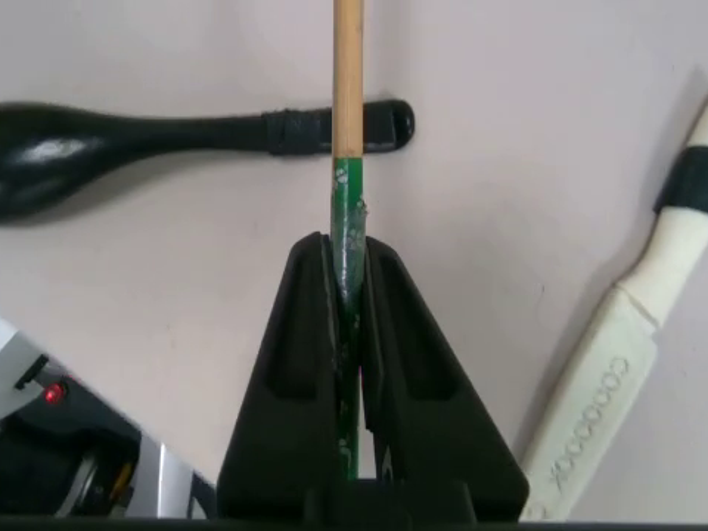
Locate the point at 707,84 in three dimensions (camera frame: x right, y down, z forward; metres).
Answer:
(0.167, -0.086, 0.247)

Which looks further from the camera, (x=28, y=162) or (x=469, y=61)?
(x=469, y=61)

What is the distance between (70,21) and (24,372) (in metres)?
0.484

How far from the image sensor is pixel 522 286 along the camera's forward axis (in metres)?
0.219

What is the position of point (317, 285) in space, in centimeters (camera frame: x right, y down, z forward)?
(-0.9, 0.5, 11.1)

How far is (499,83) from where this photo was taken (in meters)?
0.219

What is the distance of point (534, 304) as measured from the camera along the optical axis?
220 millimetres

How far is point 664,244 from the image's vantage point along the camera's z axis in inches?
8.90

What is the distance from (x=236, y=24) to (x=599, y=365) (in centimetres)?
20.6

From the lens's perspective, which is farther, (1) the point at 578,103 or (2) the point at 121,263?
(1) the point at 578,103

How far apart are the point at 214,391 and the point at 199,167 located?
8.8 cm

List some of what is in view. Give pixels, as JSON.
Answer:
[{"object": "black band", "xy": [702, 182]}]

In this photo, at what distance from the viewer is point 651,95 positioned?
23.9cm

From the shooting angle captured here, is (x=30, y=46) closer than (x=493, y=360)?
Yes

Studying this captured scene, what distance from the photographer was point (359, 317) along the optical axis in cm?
11.3

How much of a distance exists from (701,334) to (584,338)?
71mm

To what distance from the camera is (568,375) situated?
0.693ft

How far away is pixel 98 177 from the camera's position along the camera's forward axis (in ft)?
0.526
